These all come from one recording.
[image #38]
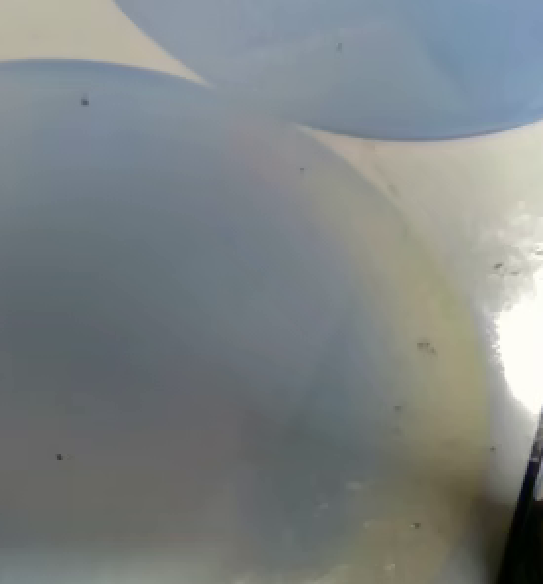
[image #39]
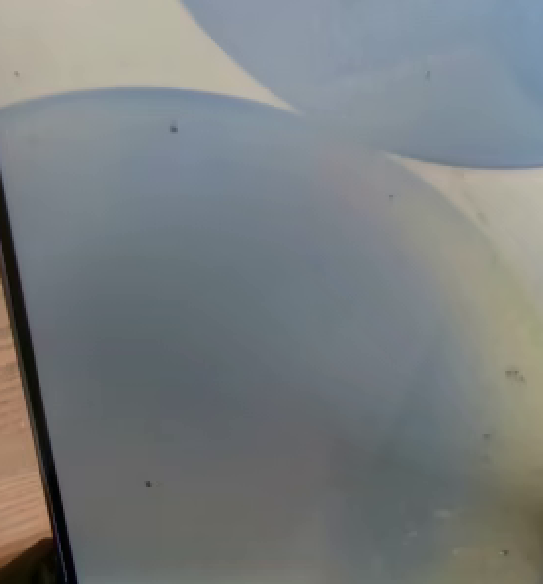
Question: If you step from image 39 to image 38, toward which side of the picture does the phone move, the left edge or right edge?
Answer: Left edge.

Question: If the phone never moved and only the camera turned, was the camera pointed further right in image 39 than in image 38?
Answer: No.

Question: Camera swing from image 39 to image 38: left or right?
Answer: Right.

